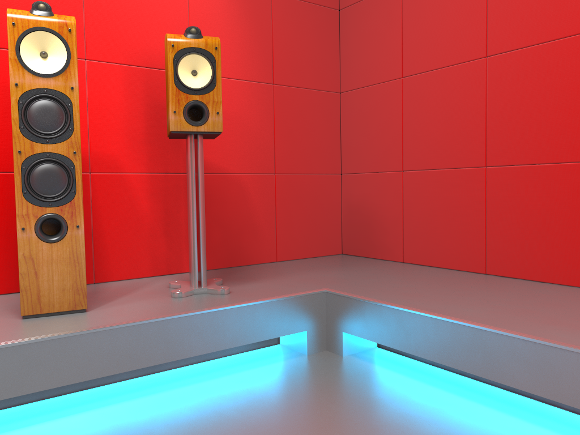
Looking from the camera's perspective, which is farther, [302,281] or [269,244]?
[269,244]

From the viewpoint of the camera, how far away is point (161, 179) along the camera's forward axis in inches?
96.1

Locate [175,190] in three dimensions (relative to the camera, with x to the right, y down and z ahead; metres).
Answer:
(-0.57, -0.13, 2.49)

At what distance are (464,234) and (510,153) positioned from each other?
44 centimetres

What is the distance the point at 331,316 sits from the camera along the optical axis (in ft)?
6.64

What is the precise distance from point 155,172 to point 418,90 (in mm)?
1404

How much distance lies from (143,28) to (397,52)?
4.33 ft

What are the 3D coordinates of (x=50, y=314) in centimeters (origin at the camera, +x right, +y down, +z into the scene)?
(-81, 33, 169)

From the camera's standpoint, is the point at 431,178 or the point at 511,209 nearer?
the point at 511,209

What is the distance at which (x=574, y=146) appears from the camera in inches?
78.7

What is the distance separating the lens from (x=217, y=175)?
2622mm

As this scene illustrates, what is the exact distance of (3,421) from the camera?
1.47 metres

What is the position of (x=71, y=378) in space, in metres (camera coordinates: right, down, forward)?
(-0.65, 0.48, 1.48)

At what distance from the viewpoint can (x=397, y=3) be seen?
270 cm

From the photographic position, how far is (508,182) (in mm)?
2234

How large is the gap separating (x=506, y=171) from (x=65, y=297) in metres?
1.87

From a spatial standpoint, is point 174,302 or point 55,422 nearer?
point 55,422

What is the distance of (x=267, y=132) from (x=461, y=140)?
1.03 m

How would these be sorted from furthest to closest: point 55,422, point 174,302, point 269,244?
point 269,244 > point 174,302 > point 55,422

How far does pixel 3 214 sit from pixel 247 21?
154 centimetres

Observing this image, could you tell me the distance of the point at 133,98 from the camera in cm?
235

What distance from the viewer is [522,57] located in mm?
2156

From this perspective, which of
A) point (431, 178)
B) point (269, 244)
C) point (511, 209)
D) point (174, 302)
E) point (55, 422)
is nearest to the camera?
point (55, 422)
